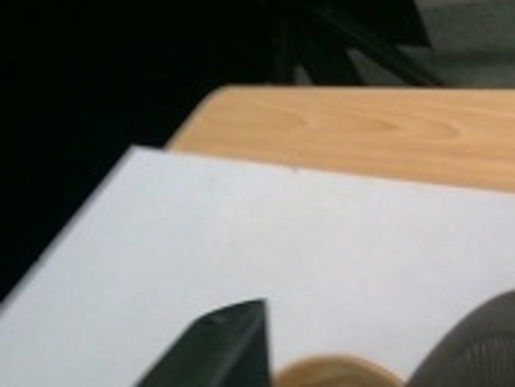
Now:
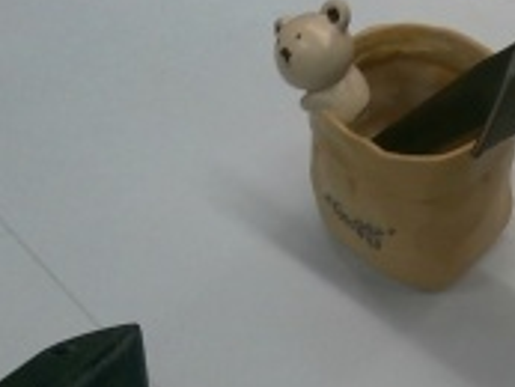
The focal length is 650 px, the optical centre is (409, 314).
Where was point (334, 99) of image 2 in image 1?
out of view
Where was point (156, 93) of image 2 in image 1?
out of view
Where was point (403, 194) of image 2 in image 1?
out of view
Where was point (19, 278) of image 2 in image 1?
out of view
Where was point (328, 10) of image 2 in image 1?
out of view
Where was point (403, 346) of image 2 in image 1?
out of view
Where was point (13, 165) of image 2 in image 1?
out of view
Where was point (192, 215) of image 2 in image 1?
out of view
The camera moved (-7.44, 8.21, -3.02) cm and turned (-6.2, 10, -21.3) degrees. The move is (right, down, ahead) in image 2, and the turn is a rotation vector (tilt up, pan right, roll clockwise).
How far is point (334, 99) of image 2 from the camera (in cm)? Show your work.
Match in image 1: out of view, so can't triangulate
Depth ~ 22.3 cm
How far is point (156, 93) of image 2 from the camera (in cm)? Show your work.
Match in image 1: out of view, so can't triangulate
Depth ~ 35.6 cm
